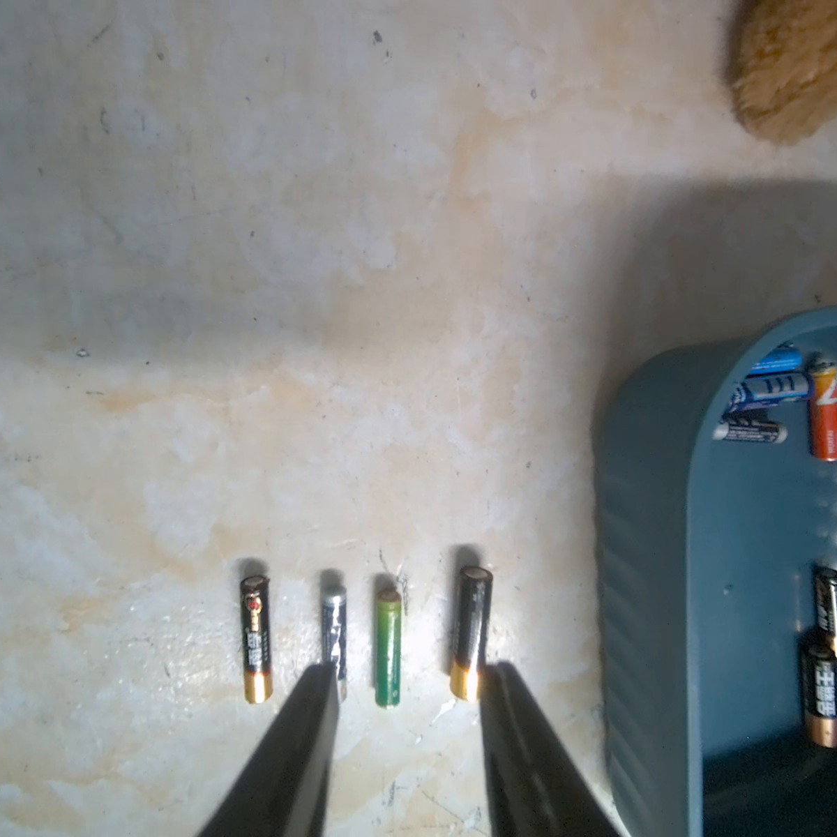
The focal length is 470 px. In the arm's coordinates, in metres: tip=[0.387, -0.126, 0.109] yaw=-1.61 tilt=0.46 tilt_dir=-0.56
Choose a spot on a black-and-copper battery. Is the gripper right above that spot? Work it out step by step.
Black-and-copper battery: at (472, 579)
Going straight down, the gripper lands at: (364, 537)
Error right in the picture ≈ 0.041 m
Error up in the picture ≈ -0.015 m
Picture right, in the arm's axes = (cos(yaw), sin(yaw)) = (cos(-1.61), sin(-1.61)) = (-0.039, -0.999)
Picture up, in the arm's axes = (-sin(yaw), cos(yaw)) = (0.999, -0.039)
Move = error right × picture right + error up × picture up = 0.041 × (-0.039, -0.999) + (-0.015) × (0.999, -0.039) = (-0.017, -0.040) m
Goal = tip + move = (0.387, -0.126) + (-0.017, -0.040) = (0.370, -0.166) m
Length of the move = √((-0.017)² + (-0.040)²) = 0.043 m
Lined up (within 0.02 m)? 0.043 ≥ 0.02, so no
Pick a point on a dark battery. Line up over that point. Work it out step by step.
Dark battery: at (817, 658)
Going straight down, the gripper lands at: (364, 537)
Error right in the picture ≈ 0.225 m
Error up in the picture ≈ -0.072 m
Picture right, in the arm's axes = (cos(yaw), sin(yaw)) = (cos(-1.61), sin(-1.61)) = (-0.039, -0.999)
Picture up, in the arm's axes = (-sin(yaw), cos(yaw)) = (0.999, -0.039)
Move = error right × picture right + error up × picture up = 0.225 × (-0.039, -0.999) + (-0.072) × (0.999, -0.039) = (-0.081, -0.222) m
Goal = tip + move = (0.387, -0.126) + (-0.081, -0.222) = (0.306, -0.348) m
Length of the move = √((-0.081)² + (-0.222)²) = 0.236 m
Lined up before moving (within 0.02 m)? 0.236 ≥ 0.02, so no
